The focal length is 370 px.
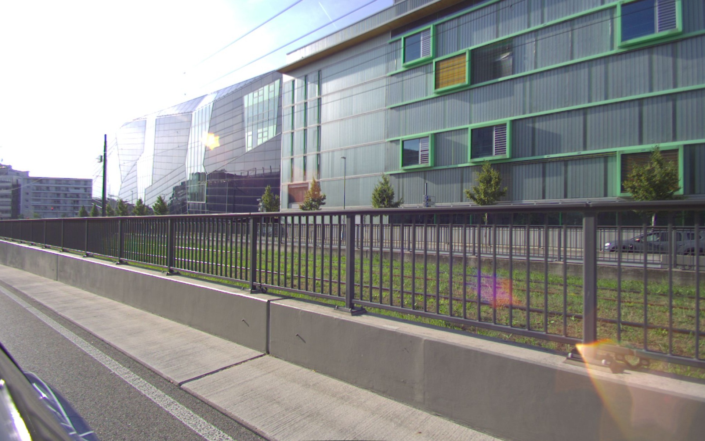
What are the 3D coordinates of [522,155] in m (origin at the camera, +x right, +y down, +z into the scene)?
(15.22, -5.34, 31.72)

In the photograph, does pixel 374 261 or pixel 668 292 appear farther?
pixel 374 261

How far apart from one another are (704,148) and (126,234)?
33.3 metres

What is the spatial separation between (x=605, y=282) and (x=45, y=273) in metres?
15.9

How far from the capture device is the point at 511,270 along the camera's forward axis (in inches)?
432

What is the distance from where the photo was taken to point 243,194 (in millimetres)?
59075

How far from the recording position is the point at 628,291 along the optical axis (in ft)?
25.1

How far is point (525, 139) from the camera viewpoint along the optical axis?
3167 centimetres

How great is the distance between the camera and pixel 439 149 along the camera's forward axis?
36849 mm

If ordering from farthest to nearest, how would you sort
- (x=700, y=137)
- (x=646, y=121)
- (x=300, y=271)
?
1. (x=646, y=121)
2. (x=700, y=137)
3. (x=300, y=271)

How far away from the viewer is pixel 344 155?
4526cm

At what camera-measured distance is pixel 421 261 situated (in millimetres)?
12955

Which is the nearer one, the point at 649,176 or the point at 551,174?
the point at 649,176

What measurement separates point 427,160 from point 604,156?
47.6 feet

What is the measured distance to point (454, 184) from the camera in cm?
3572

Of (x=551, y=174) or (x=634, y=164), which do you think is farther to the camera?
(x=551, y=174)

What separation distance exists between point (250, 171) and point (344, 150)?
64.7 ft

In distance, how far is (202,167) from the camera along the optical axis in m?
67.9

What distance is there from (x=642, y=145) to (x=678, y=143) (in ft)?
6.27

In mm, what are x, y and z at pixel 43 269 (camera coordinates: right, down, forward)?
(-9671, 1548, 11684)

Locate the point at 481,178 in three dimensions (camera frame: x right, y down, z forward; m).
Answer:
(12.47, -3.72, 34.03)

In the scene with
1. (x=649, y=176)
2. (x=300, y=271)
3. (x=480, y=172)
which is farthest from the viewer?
(x=480, y=172)

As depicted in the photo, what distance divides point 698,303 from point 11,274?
19.8 meters
